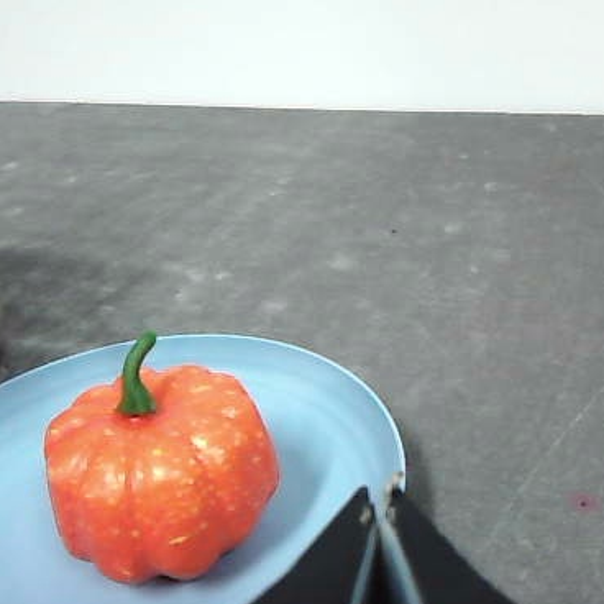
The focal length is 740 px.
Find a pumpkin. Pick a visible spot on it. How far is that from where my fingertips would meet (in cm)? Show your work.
Where the fingertips would meet: at (378, 506), depth: about 13.4 cm
Pumpkin: at (161, 473), depth: about 23.8 cm
Ahead = object depth - fingertip depth = 23.8 - 13.4 = 10.4 cm
Right of the fingertips: about -7.0 cm
Down from the fingertips: about 0.9 cm
Distance = sqrt(ahead^2 + right^2 + down^2) = sqrt(10.4^2 + (-7.0)^2 + 0.9^2) = 12.6 cm
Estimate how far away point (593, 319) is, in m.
0.402
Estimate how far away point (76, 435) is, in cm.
25.0
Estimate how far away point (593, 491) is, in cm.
29.6
